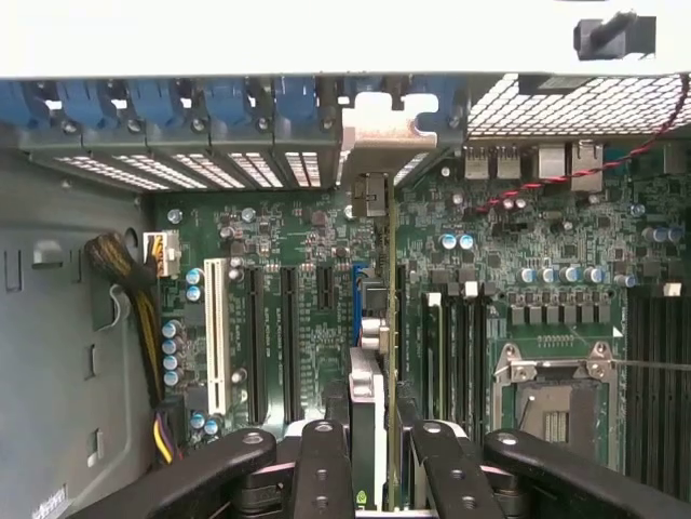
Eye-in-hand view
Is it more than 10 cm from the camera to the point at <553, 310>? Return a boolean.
true
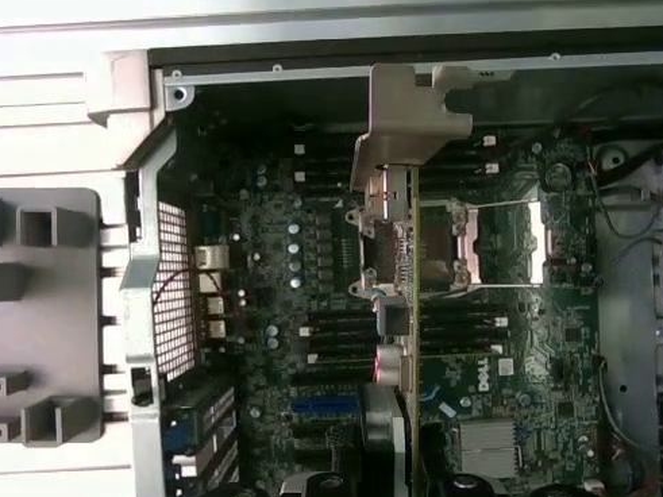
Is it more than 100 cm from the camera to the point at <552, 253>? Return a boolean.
false
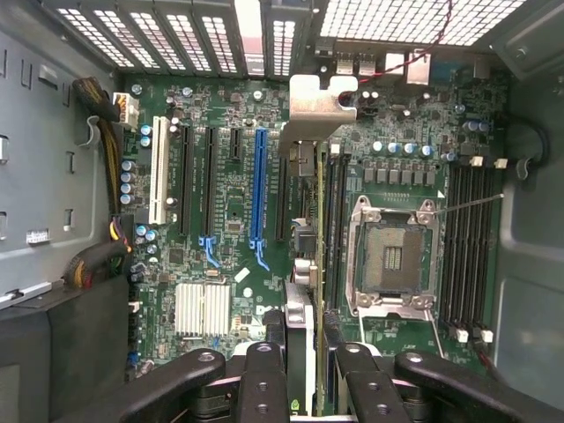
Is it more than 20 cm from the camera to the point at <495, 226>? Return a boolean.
true
